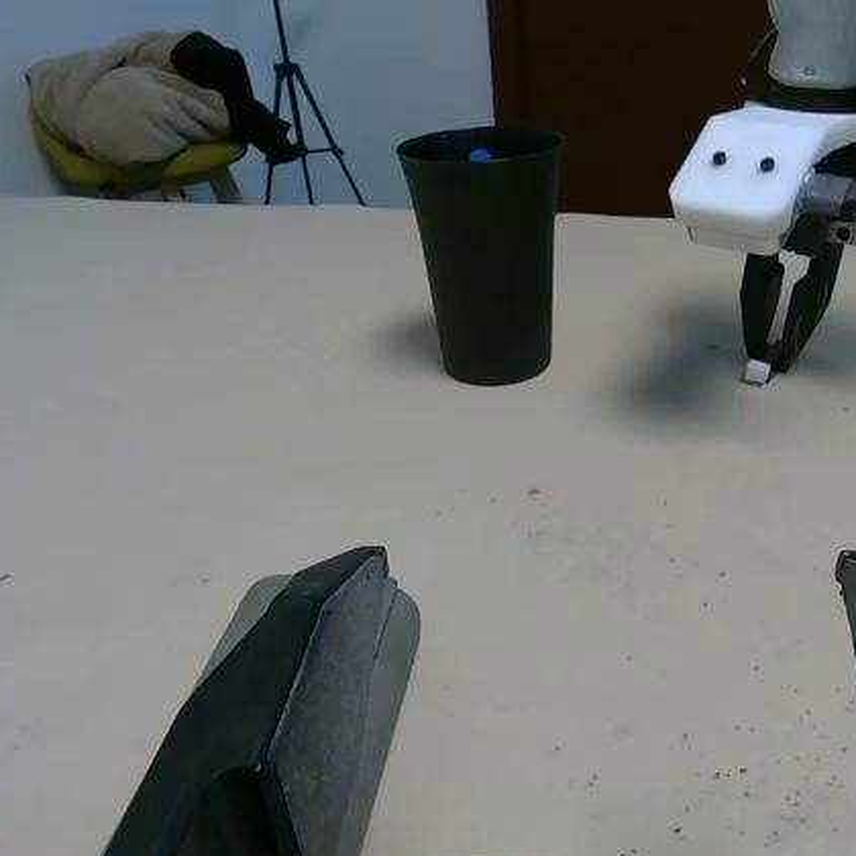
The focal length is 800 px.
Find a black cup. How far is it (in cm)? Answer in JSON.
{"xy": [484, 184], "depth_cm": 34.5}
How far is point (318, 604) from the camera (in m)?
0.10
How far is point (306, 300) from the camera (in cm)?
53.2
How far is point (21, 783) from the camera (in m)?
0.23
